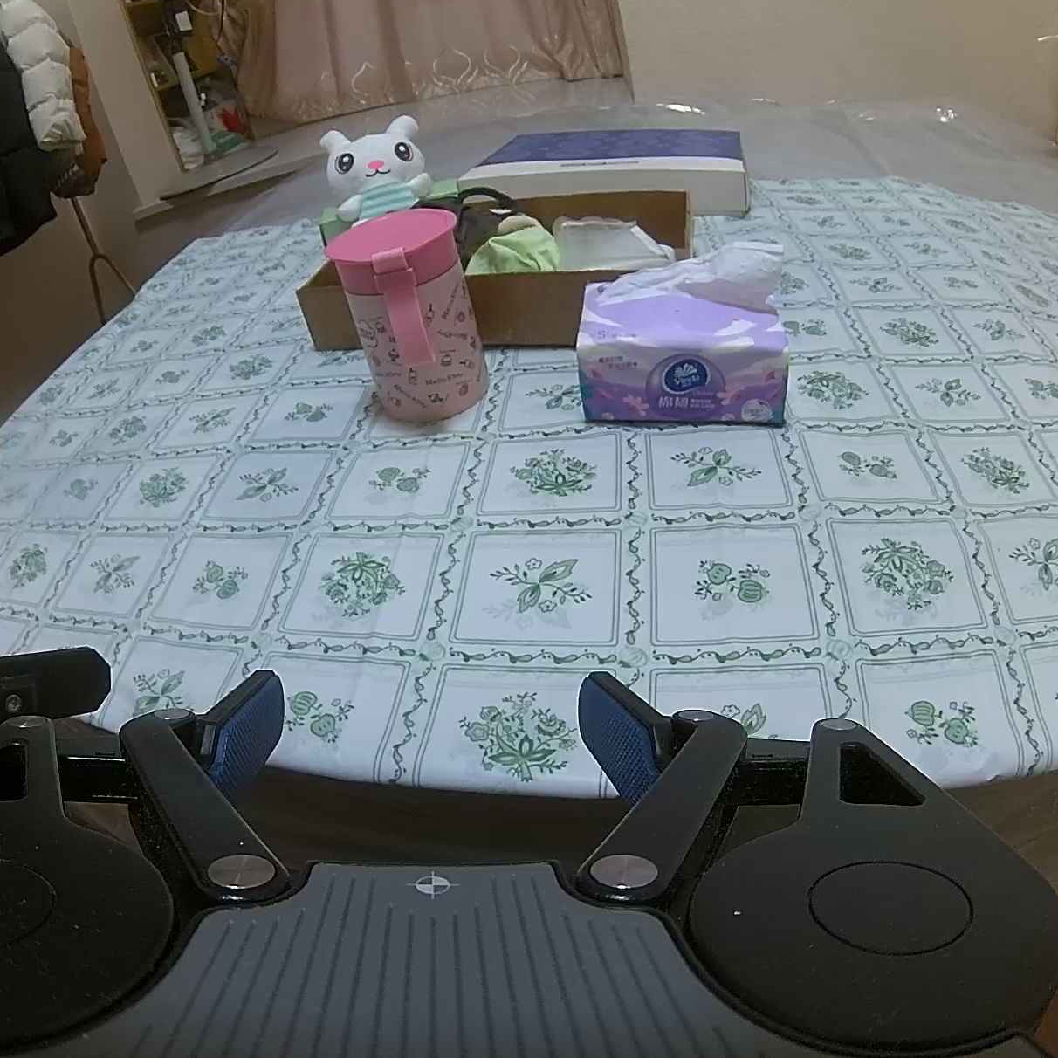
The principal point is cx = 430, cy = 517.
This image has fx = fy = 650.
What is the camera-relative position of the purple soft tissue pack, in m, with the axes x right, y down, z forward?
(0.154, -0.110, 0.362)
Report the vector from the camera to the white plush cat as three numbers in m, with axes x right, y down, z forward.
(-0.062, -0.424, 0.716)
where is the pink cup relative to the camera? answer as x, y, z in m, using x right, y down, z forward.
(-0.022, -0.163, 0.384)
